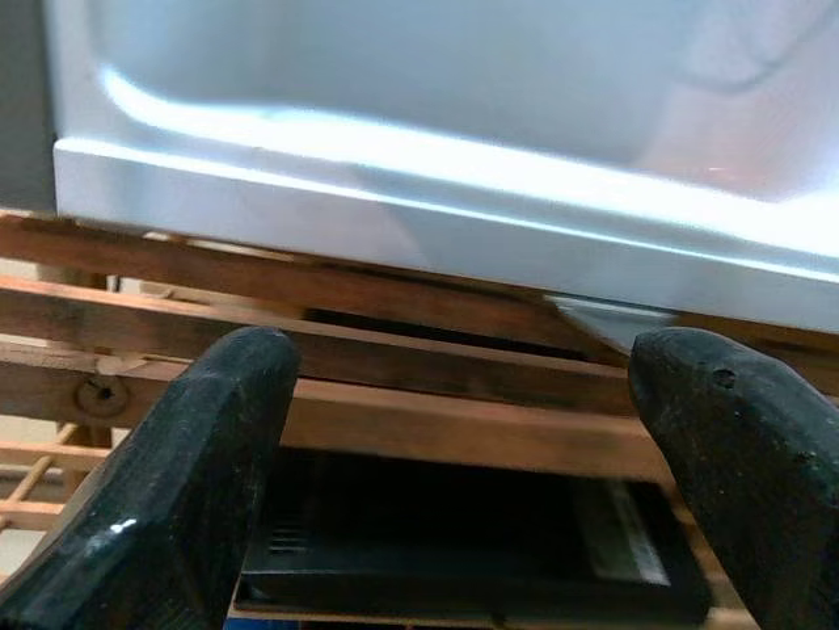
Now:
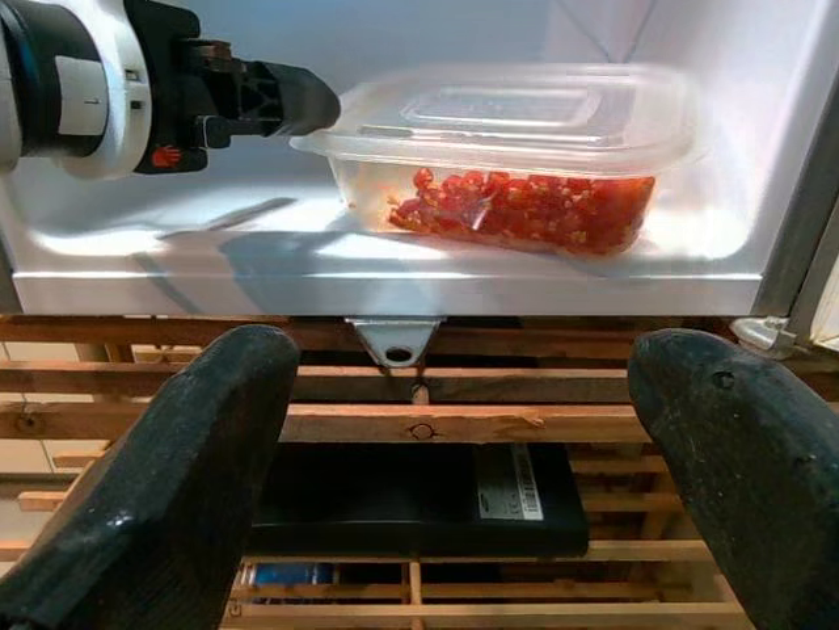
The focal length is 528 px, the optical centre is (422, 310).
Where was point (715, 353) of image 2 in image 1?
on the gripper
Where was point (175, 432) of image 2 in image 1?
on the gripper
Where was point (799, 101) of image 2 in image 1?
out of view
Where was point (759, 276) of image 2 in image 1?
out of view
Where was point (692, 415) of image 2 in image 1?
on the gripper
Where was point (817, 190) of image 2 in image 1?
out of view
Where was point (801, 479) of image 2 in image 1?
on the gripper
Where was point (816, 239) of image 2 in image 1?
out of view
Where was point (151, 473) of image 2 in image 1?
on the gripper
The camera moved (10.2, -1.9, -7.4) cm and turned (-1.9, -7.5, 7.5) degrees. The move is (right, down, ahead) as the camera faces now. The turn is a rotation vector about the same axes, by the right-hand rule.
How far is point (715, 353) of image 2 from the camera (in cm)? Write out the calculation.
In image 1: it moves with the camera, so can't triangulate
Estimated depth: about 7.8 cm
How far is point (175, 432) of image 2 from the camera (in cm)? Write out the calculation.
In image 1: it moves with the camera, so can't triangulate
Estimated depth: about 6.1 cm
